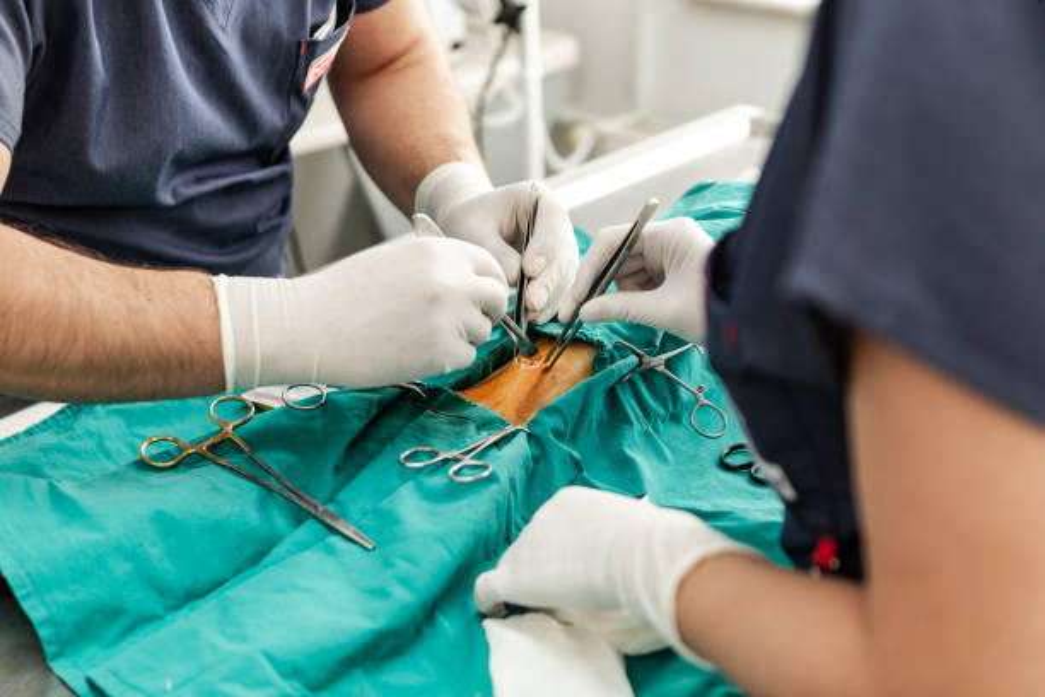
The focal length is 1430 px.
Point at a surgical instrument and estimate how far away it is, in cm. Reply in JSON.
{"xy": [250, 475], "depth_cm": 84.6}
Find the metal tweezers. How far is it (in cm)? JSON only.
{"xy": [603, 281], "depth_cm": 93.8}
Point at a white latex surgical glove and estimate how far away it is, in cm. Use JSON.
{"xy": [364, 318], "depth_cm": 89.9}
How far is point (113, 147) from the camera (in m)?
0.94
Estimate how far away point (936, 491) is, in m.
0.59
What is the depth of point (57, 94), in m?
0.93
